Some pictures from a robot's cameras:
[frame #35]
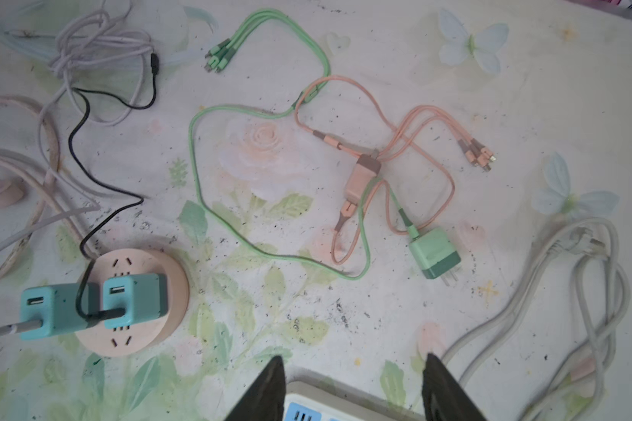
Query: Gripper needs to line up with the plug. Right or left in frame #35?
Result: left
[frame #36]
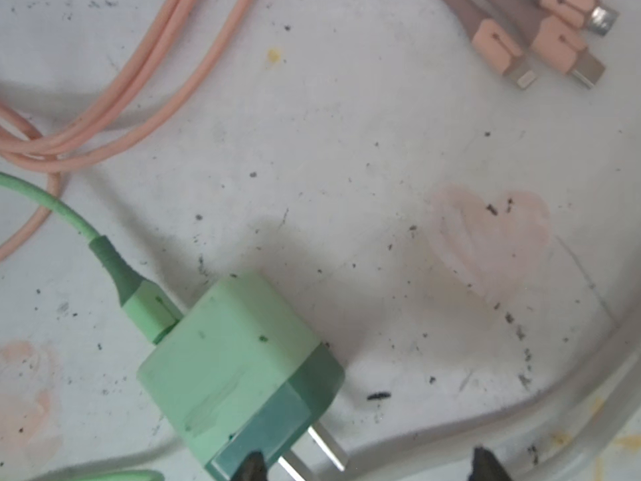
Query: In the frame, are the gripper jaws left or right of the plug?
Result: left
